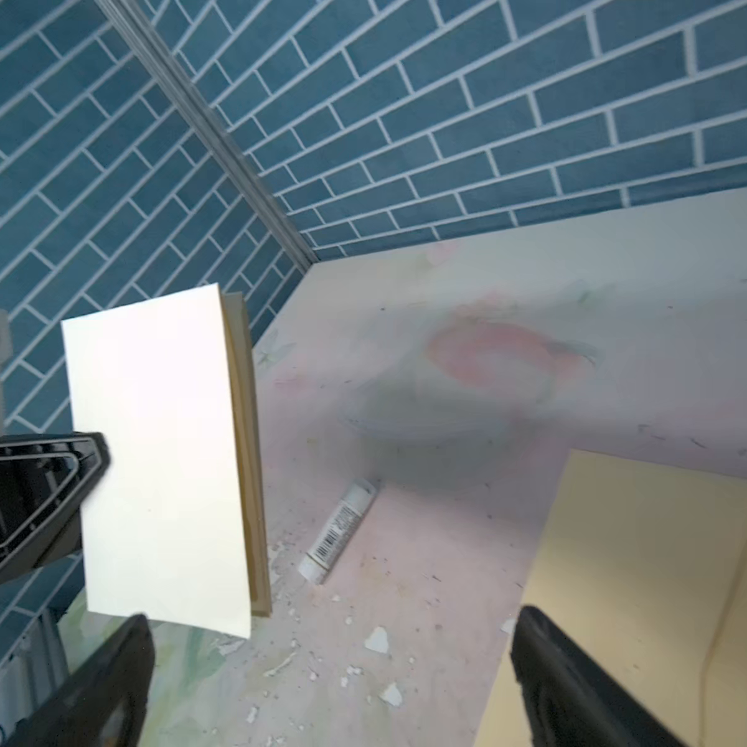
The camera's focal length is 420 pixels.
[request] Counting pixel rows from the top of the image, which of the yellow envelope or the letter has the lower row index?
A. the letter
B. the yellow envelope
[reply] A
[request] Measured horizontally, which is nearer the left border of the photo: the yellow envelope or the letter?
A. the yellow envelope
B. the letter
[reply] B
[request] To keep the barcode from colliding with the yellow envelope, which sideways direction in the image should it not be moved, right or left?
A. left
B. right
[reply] B
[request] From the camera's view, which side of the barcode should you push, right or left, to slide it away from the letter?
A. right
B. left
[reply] B
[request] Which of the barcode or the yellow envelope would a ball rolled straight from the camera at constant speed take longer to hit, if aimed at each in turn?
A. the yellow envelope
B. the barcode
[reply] B
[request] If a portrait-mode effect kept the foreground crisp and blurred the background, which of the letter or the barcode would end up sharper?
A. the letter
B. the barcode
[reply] A
